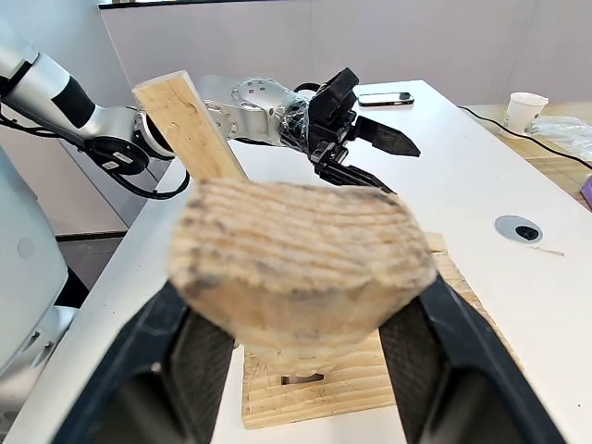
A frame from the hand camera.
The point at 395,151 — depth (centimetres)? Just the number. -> 31.5
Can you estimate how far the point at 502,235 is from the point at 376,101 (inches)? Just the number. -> 22.9
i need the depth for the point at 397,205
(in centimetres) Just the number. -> 6.9
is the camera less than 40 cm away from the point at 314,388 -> Yes
